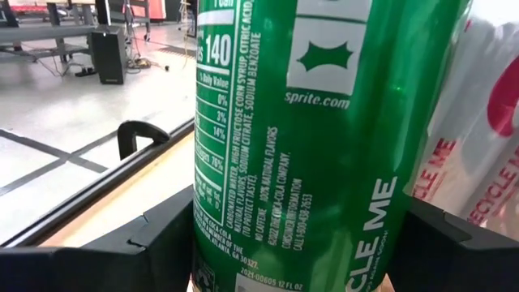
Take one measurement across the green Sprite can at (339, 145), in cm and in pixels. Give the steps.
Actual span ≈ 5.6 cm
Opposite edges: (195, 144), (421, 147)
Span in the image = √((421 - 195)² + (147 - 144)²) = 226 px
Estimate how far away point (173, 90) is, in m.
3.12
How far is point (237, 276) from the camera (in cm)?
6.8
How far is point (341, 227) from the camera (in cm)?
6.2
